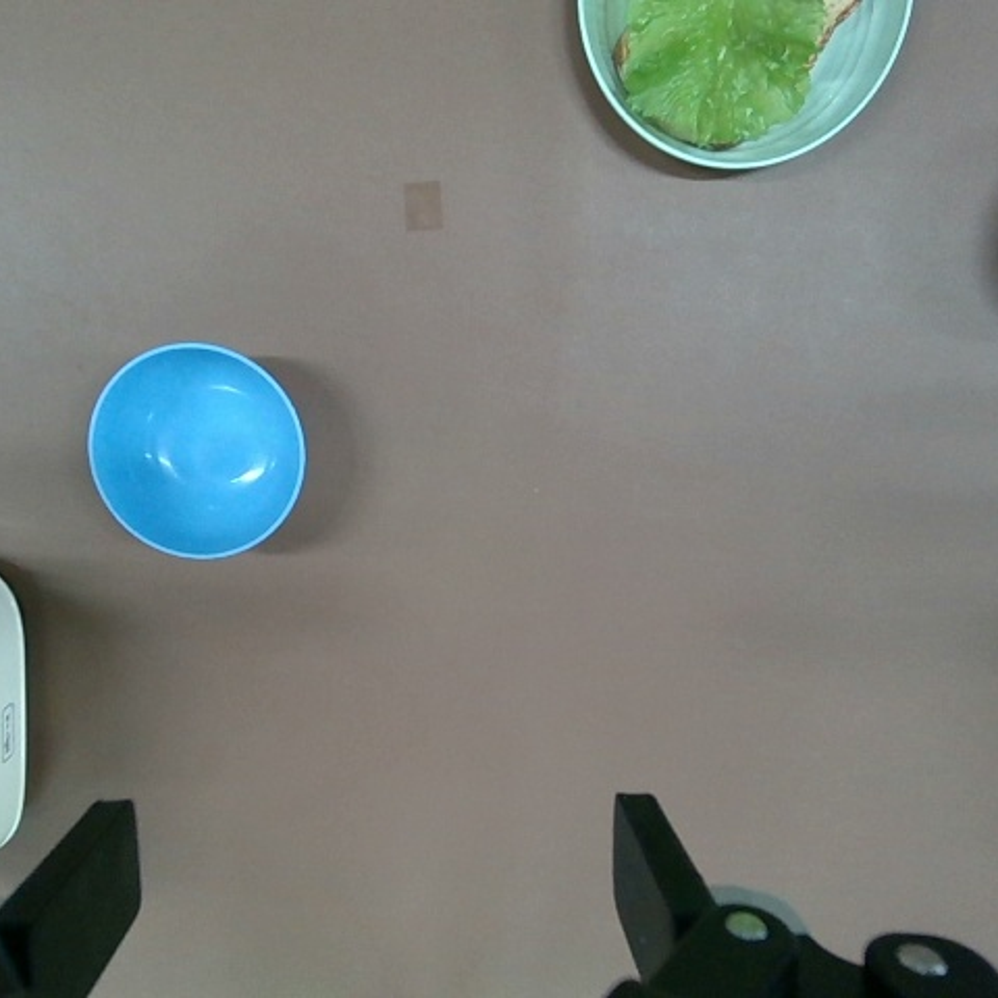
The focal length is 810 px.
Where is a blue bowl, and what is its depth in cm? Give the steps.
Position in the image: (196, 441)
Endpoints: (196, 344), (196, 558)
Span in pixels = 558 - 344 = 214 px
Actual span ≈ 13.4 cm
Depth = focal length × actual span / span in pixels = 810 × 13.4 / 214 = 50.7 cm
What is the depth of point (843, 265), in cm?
52.6
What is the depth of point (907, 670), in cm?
58.1
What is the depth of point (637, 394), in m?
0.543
